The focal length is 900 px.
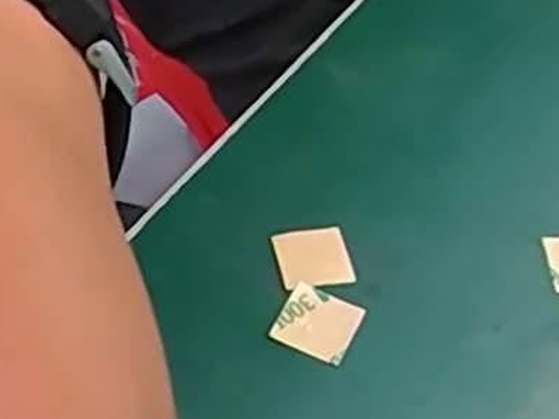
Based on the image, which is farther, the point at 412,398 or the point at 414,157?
the point at 414,157

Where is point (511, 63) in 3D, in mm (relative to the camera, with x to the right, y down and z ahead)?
(59, -37, 241)

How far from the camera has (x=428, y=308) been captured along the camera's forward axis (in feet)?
0.61

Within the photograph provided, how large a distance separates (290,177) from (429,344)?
52 millimetres

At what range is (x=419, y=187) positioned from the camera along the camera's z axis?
0.689ft

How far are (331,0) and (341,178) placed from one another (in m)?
0.36

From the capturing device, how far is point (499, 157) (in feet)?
0.72

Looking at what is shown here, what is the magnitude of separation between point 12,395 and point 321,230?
12.1 centimetres

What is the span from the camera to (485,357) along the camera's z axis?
7.07 inches

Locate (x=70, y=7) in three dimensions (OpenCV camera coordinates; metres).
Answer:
(-0.034, -0.033, 0.151)

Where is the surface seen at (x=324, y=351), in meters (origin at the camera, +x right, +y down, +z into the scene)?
(0.009, 0.028, 0.179)

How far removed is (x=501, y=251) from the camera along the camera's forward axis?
0.655ft

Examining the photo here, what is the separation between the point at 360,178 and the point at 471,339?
4.9 centimetres

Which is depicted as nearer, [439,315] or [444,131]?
[439,315]

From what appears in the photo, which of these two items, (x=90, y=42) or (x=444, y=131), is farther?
(x=444, y=131)

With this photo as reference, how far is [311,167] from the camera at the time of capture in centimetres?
21.3

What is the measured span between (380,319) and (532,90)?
0.275 ft

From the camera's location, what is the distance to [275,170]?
0.694 ft

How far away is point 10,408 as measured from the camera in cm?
8.3

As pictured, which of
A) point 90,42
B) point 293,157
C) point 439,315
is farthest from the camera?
point 293,157

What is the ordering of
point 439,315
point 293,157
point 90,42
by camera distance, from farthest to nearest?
1. point 293,157
2. point 439,315
3. point 90,42

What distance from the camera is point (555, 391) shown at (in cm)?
17.5

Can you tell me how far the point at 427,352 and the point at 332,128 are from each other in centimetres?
6.5
